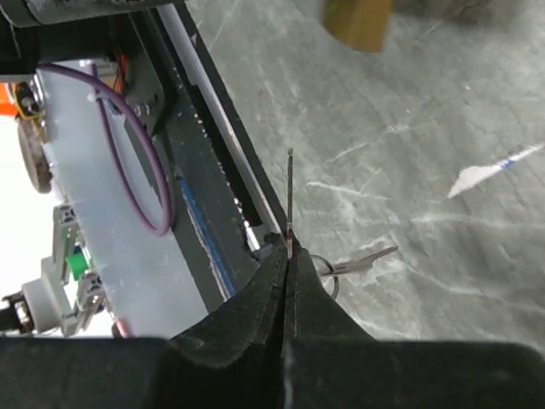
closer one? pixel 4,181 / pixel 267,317 pixel 267,317
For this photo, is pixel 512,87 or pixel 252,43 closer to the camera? pixel 512,87
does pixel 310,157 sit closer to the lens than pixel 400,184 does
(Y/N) N
